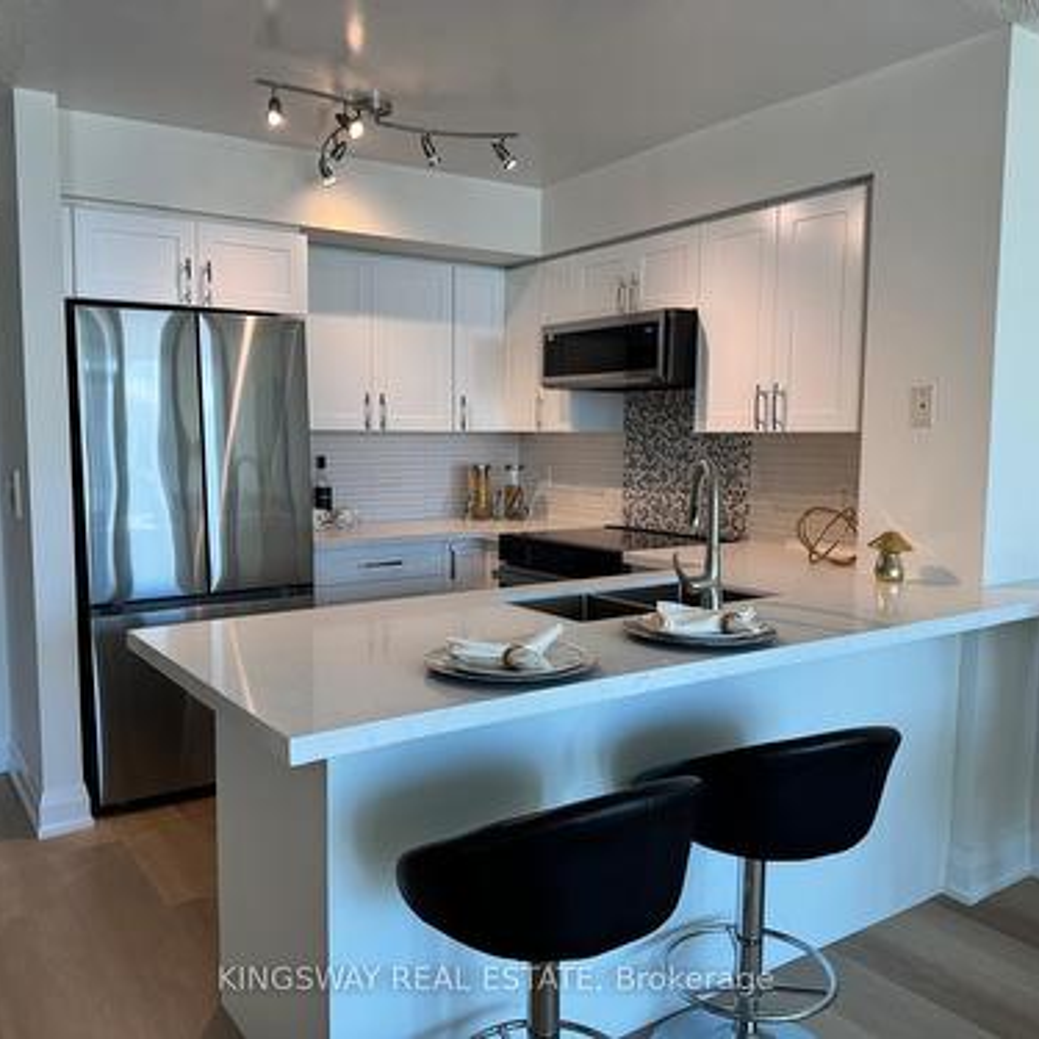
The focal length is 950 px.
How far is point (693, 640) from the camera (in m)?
1.956
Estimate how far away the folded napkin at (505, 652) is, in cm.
173.0
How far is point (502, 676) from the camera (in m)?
1.704
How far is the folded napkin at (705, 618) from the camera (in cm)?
201.0
